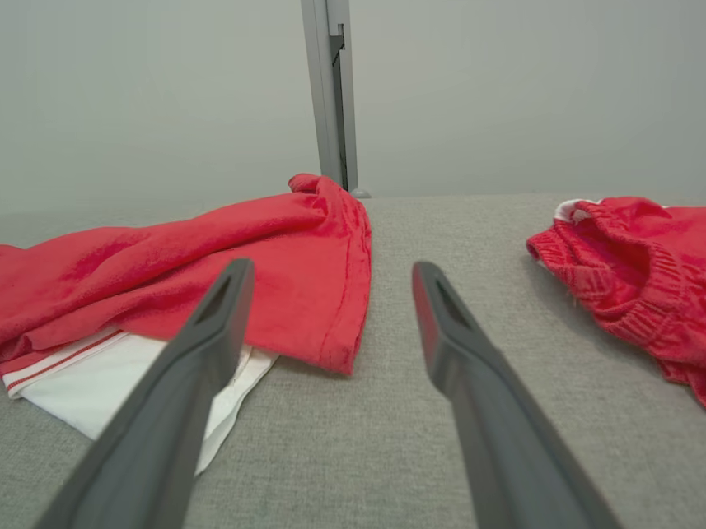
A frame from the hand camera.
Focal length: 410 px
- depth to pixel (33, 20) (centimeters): 59
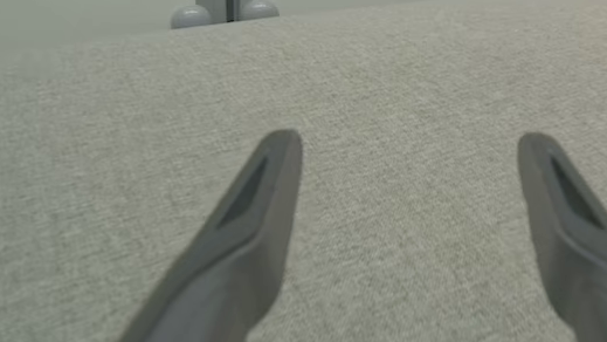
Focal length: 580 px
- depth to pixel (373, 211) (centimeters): 19
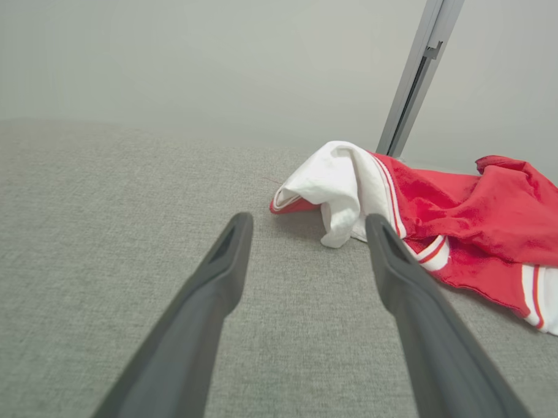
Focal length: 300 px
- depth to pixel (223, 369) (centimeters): 16
